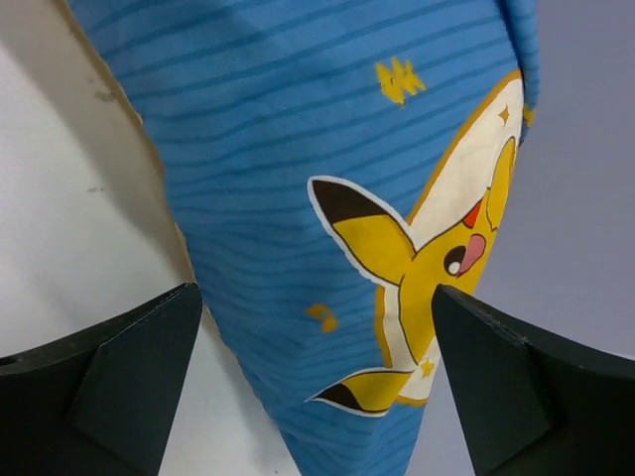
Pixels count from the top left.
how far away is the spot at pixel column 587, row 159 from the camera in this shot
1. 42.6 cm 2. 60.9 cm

1

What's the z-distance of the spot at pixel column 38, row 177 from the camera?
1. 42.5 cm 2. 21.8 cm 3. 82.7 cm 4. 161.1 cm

2

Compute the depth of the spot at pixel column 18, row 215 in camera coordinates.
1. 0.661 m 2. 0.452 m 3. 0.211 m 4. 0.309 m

3

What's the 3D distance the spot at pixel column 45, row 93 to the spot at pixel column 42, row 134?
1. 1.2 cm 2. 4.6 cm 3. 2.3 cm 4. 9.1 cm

3

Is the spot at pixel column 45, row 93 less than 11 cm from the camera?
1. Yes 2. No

2

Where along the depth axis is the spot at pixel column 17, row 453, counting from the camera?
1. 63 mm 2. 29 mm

1

